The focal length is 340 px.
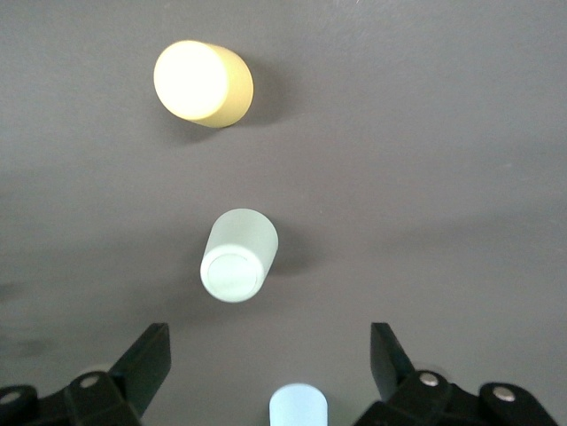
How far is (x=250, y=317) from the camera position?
0.41 meters

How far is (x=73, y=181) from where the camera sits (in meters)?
0.36

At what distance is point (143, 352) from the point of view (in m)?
0.12

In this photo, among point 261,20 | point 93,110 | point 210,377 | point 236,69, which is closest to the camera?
point 236,69

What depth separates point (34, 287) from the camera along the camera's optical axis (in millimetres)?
394

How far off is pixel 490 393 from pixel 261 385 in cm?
39.0

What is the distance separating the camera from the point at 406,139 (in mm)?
350

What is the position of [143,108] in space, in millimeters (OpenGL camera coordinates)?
(-142, 105, -339)

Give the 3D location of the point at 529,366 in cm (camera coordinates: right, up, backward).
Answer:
(31.0, -19.3, -43.2)

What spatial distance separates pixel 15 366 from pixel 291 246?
1.238 ft

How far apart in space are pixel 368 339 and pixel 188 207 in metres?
0.27

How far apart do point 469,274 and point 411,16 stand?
283mm

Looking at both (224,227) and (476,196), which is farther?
(476,196)

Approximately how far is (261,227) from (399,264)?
166 mm

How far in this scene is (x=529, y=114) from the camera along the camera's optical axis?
344mm

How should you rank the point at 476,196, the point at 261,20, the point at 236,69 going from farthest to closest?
the point at 476,196 > the point at 261,20 > the point at 236,69

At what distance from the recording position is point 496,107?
34.2 centimetres

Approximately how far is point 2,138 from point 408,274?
0.46 metres

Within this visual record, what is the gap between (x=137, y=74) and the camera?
33.0cm

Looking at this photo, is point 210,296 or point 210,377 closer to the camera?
point 210,296

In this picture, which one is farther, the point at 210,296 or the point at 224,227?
the point at 210,296

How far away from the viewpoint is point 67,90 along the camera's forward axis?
33.3 centimetres

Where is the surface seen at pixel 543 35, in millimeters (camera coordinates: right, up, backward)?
(245, 169, -324)
